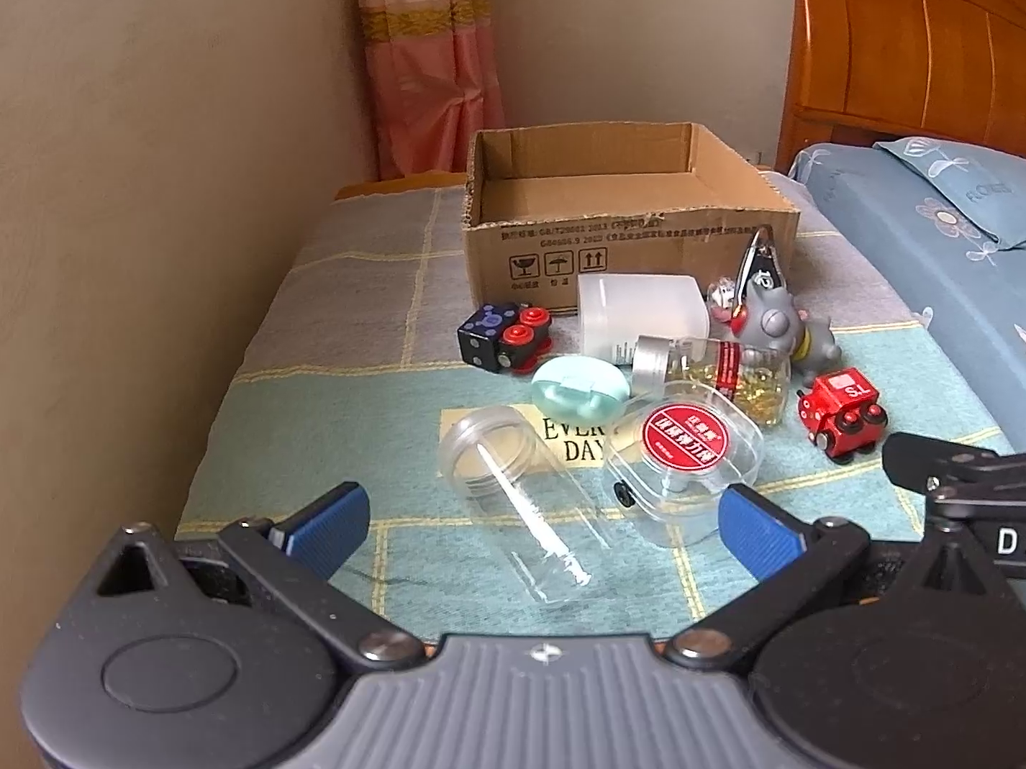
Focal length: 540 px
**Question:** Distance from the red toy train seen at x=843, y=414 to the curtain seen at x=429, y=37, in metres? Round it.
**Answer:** 0.82 m.

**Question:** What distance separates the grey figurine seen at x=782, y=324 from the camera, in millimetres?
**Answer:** 307 mm.

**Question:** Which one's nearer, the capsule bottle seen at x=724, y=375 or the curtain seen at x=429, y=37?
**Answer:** The capsule bottle.

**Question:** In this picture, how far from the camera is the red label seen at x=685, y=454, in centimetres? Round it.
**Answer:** 25 cm.

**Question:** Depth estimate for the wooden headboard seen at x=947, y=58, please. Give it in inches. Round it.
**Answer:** 35 in.

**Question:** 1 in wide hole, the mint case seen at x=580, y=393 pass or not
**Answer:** No.

